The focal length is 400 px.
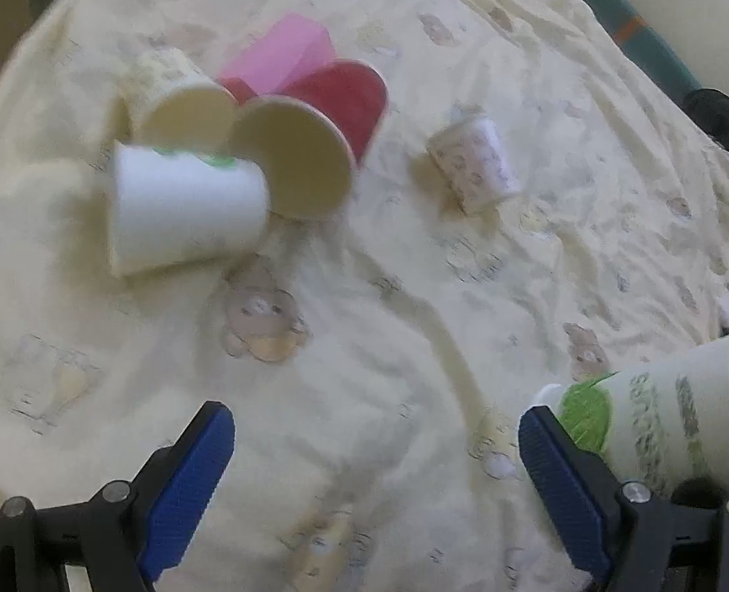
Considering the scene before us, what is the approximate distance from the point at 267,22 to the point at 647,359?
542mm

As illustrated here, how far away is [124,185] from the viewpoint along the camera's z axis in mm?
149

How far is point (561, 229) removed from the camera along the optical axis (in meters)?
0.389

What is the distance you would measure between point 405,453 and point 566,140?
451 millimetres

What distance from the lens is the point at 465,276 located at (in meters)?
0.311

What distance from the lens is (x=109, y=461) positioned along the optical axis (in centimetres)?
14.7

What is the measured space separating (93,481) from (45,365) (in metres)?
0.059

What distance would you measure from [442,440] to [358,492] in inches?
2.64

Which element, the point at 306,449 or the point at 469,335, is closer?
the point at 306,449

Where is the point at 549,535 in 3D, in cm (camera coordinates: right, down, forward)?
(13.5, 17.6, 23.5)

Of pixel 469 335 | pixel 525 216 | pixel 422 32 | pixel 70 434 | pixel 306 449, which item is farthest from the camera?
pixel 422 32

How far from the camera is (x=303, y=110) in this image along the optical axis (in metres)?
0.195

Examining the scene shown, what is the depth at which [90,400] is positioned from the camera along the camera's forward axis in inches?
6.23

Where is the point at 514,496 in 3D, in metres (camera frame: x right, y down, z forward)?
(0.100, 0.134, 0.232)

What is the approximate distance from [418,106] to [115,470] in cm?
38.5

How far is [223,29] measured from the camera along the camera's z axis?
28.9 centimetres

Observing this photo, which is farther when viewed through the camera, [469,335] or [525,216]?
[525,216]

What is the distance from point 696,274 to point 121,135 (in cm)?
76.7

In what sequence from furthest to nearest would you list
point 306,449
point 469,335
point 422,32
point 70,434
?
point 422,32 → point 469,335 → point 306,449 → point 70,434

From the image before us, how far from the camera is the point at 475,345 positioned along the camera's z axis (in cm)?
28.3

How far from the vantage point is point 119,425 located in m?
0.164

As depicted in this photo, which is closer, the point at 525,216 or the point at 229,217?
the point at 229,217

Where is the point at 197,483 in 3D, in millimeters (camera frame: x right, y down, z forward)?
(-43, 47, 88)
